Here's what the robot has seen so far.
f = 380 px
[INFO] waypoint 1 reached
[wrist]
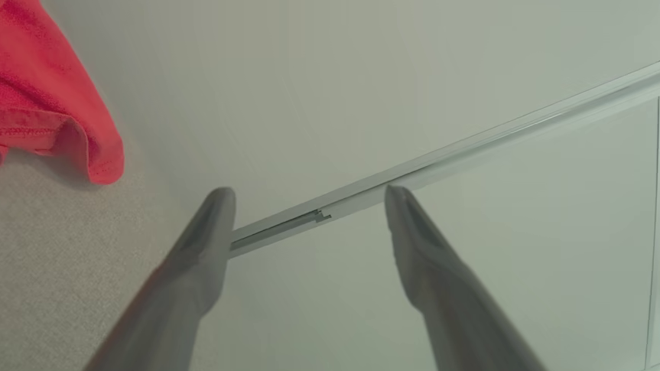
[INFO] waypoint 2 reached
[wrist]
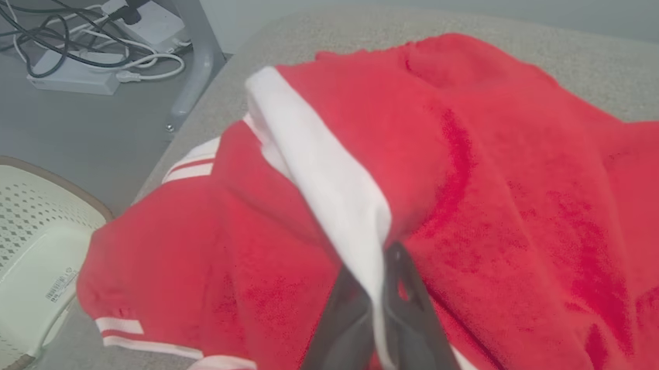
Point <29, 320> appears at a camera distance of 602 mm.
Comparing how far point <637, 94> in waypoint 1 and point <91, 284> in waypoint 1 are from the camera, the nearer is point <91, 284> in waypoint 1.
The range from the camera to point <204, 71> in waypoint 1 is 612 mm.
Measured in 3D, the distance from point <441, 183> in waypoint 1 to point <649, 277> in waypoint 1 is 719 mm.
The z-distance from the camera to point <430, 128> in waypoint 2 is 105 mm.
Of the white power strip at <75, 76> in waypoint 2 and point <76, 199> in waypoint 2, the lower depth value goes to point <76, 199> in waypoint 2.
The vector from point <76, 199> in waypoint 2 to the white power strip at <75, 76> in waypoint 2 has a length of 464 mm.
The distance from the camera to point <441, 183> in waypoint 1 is 808 mm.
